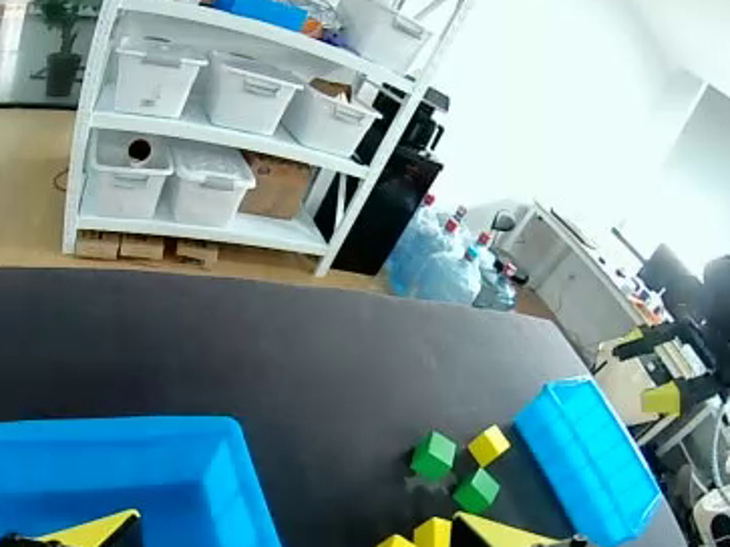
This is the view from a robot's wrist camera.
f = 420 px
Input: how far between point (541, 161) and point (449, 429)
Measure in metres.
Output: Estimated: 2.973 m.
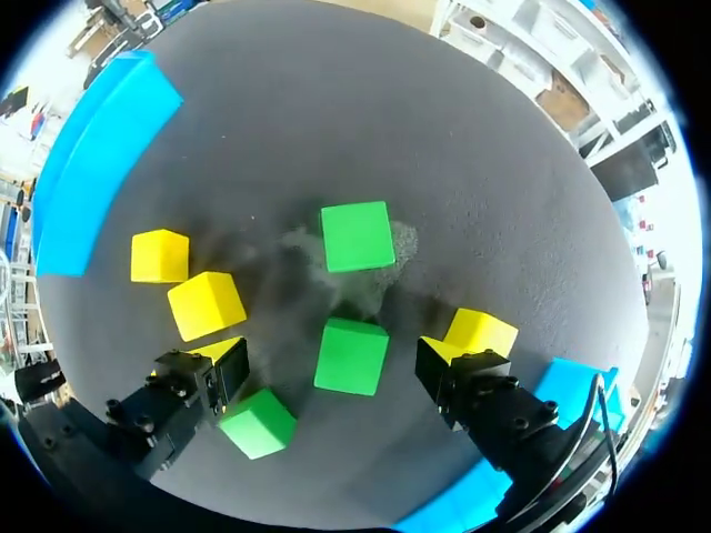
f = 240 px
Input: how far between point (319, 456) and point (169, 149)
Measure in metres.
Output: Estimated: 0.259 m.
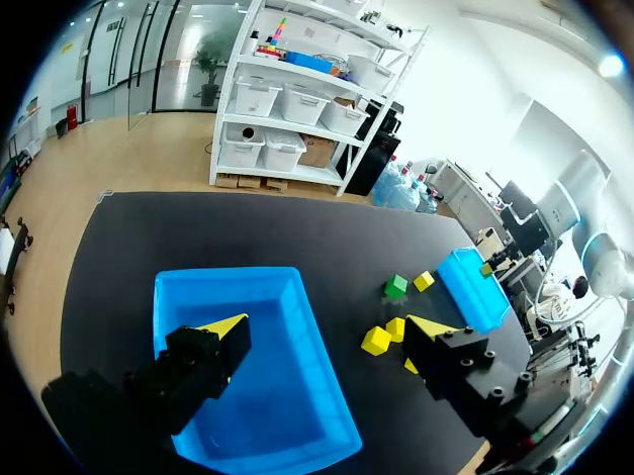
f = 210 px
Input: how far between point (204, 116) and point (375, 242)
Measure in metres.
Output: Estimated: 2.815 m.
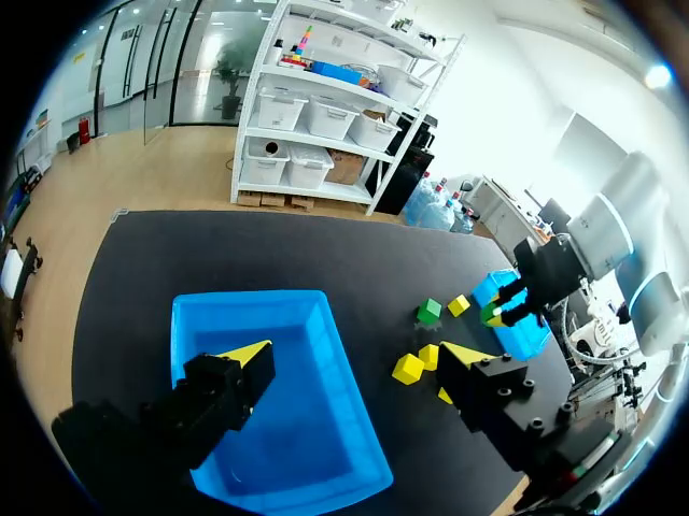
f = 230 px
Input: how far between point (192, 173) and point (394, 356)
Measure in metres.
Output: Estimated: 1.983 m.
